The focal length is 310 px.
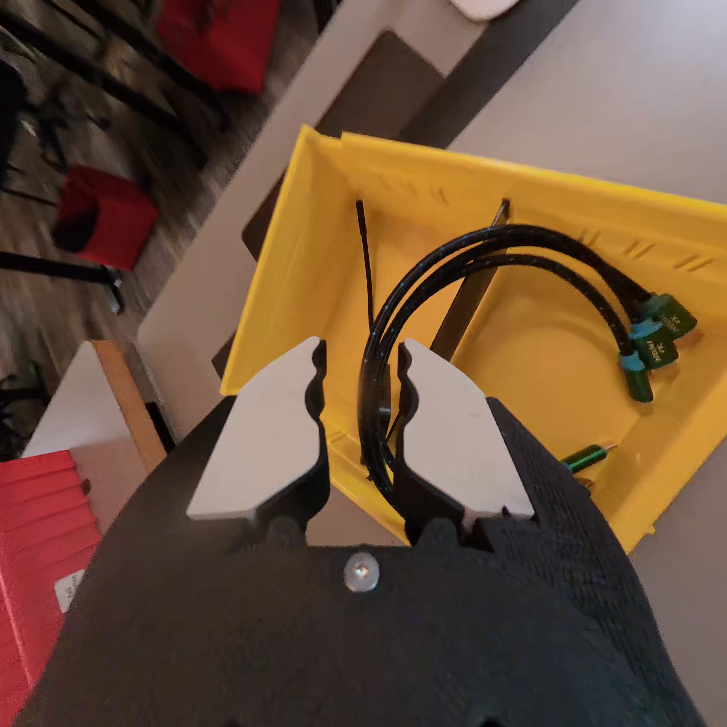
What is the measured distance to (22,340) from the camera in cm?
261.5

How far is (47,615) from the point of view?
0.369m

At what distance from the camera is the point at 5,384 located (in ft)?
9.041

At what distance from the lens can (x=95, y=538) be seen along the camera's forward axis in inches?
17.61

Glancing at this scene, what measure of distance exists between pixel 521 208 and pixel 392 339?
10.6 centimetres

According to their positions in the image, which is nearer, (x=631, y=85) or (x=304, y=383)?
(x=304, y=383)

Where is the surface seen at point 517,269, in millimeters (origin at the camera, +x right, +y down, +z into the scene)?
(121, -74, 240)

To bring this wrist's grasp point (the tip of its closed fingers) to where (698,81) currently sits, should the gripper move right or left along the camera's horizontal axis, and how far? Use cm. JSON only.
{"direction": "right", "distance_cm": 21.1}

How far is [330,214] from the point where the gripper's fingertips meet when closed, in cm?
16.4

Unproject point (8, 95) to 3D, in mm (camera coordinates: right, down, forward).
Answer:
(-1108, -836, 952)

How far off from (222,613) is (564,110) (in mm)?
332

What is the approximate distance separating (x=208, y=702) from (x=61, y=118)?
9.501 feet

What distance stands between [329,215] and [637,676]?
280 millimetres

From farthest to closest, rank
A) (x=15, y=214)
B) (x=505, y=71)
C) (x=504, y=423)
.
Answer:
(x=15, y=214), (x=505, y=71), (x=504, y=423)

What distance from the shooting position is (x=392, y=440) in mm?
221

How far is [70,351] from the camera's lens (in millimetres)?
2209

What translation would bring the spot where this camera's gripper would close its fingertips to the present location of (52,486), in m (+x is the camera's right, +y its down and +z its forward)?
(-0.461, 0.191, 0.308)

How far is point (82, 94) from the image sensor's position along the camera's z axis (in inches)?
77.69

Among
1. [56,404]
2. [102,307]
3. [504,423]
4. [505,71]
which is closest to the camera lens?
[504,423]

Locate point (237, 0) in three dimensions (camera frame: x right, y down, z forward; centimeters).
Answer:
(-43.7, -125.5, 105.6)

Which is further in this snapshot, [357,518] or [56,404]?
[56,404]

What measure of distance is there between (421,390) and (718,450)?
0.234m

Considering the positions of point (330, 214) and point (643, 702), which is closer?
point (643, 702)

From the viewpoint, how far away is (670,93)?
7.78 inches

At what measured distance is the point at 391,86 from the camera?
0.285m

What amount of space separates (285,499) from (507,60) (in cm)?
34.4

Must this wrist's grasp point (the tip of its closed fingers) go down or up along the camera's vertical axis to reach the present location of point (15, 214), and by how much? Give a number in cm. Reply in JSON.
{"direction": "up", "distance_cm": 124.1}
